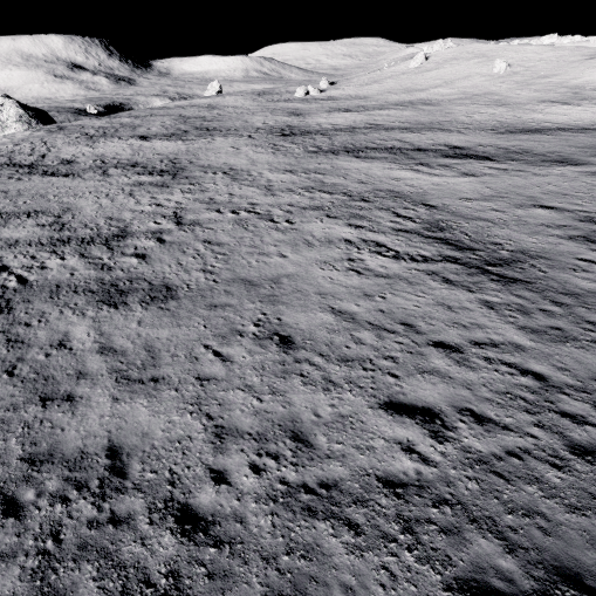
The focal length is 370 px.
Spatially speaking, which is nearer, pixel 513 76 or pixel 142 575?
pixel 142 575

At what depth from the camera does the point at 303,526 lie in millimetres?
6596

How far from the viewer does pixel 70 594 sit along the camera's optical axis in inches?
231

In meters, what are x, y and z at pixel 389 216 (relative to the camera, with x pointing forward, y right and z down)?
(21.80, 5.26, -4.62)

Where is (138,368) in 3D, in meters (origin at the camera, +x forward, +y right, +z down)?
(11.09, -4.71, 2.11)

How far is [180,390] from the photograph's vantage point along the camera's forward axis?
1013cm

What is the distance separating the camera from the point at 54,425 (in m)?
9.27

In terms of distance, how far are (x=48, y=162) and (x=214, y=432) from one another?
142ft

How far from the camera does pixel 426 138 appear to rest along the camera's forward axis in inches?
1723

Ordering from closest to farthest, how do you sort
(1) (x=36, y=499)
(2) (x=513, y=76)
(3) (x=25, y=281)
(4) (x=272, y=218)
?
(1) (x=36, y=499), (3) (x=25, y=281), (4) (x=272, y=218), (2) (x=513, y=76)

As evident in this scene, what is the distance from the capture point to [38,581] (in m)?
6.09

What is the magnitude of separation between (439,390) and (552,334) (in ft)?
15.7

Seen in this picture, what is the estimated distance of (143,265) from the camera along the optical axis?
1750 centimetres

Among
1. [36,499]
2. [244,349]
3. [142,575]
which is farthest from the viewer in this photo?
[244,349]

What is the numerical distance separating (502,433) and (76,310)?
1450 centimetres

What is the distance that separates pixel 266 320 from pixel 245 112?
7360 centimetres

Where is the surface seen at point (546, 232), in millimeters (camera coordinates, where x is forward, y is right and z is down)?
(18670, 12371, -3208)

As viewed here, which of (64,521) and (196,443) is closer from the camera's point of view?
(64,521)

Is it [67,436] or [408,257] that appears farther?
[408,257]

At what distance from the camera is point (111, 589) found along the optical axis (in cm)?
587

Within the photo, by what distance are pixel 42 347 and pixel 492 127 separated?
54.7 meters

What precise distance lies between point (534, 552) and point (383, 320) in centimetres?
771

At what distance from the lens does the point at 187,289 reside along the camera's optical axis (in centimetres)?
1525
